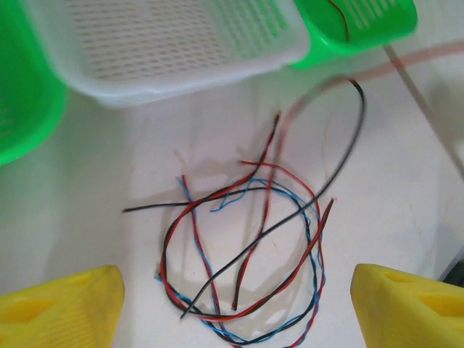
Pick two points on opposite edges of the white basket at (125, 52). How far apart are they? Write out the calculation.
Actual size ≈ 24.5 cm
Edge pixels: (47, 53), (306, 53)
Size in pixels = 306 − 47 = 259 px
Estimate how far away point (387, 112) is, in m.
0.516
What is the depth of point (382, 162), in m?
0.470
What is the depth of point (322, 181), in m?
0.407
